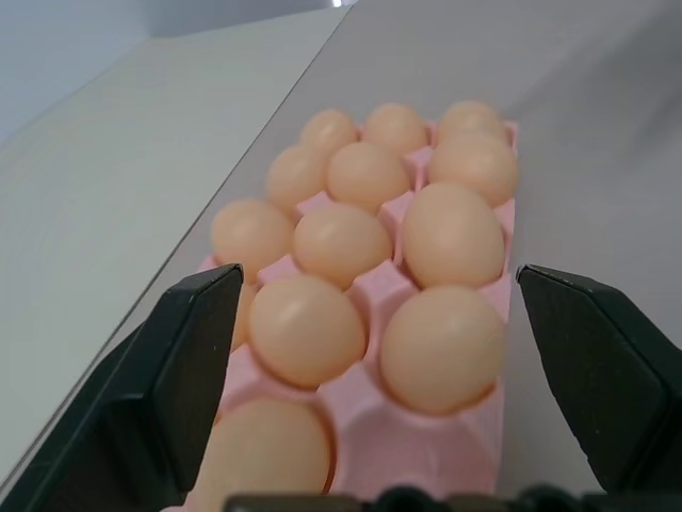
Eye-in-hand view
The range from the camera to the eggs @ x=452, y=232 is 15.1 centimeters.
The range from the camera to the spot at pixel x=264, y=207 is 20.1 centimeters.
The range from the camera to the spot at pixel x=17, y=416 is 20.2 centimeters.
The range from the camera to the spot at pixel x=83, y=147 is 43.2 centimeters.
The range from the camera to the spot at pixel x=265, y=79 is 44.8 centimeters.
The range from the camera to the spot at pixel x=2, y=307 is 26.5 centimeters.
